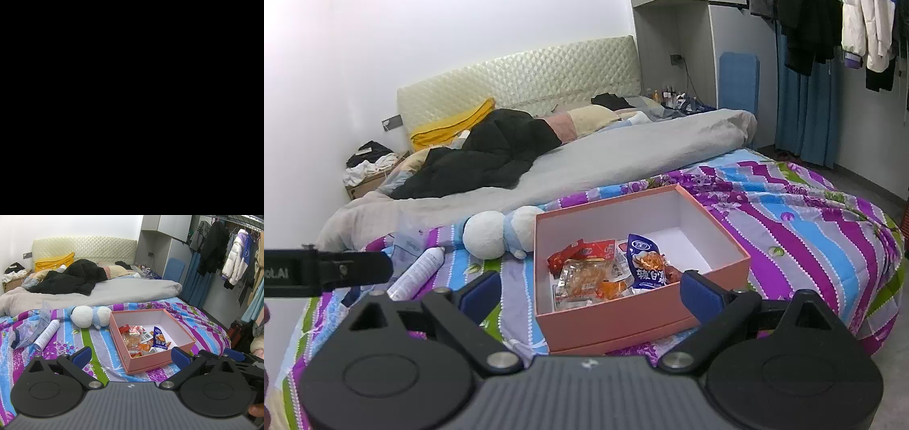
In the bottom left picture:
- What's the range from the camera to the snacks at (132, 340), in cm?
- It's about 60.6cm away.
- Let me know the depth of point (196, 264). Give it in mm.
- 2194mm from the camera.
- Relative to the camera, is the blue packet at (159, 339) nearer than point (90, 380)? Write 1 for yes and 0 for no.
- 0
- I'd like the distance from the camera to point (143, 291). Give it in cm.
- About 105.6cm.
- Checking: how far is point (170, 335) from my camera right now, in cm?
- 71.6cm.
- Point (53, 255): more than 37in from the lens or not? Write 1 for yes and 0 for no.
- 1
